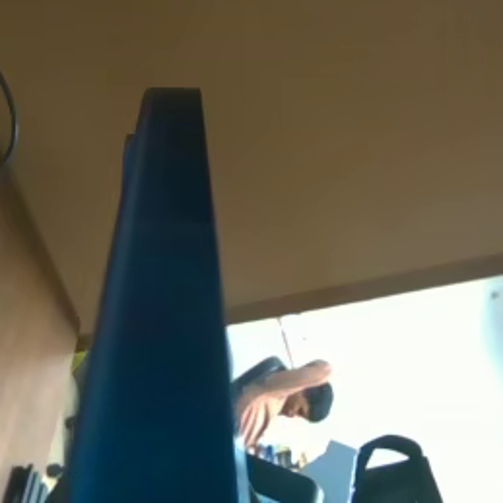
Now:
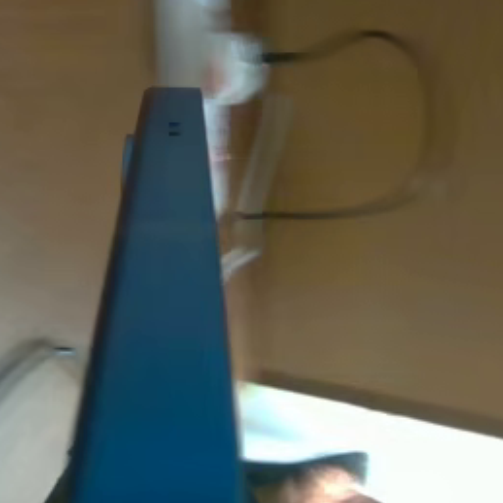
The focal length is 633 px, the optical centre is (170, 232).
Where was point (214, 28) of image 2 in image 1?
out of view
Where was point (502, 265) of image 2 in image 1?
[239, 162]
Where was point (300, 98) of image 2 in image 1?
[0, 76]
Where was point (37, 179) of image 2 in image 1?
out of view
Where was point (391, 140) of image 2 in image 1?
[97, 87]
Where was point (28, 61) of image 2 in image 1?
out of view
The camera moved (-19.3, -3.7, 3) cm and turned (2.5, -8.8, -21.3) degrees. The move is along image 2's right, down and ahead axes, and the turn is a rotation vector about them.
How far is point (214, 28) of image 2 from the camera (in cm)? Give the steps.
Same point in image 1: out of view, so can't triangulate
Depth by eye ≈ 47.6 cm
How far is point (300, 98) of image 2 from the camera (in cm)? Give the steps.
Same point in image 1: (0, 76)
Lens distortion: small
With the camera's turn undone = (0, 76) rotated by (-2.5, 8.8, 21.3) degrees = (160, 76)
Shift in x = 160 − 300 = -140 px
Pixels from centre = 160 − 170 = -10 px
Depth = (focal length × move right − pixels from centre × move ahead) / shift = (633 × (-19.3) − (-10) × 3) / (-140) = (-12216.9 − (-30)) / (-140) = -12186.9 / (-140) = 87.0 cm
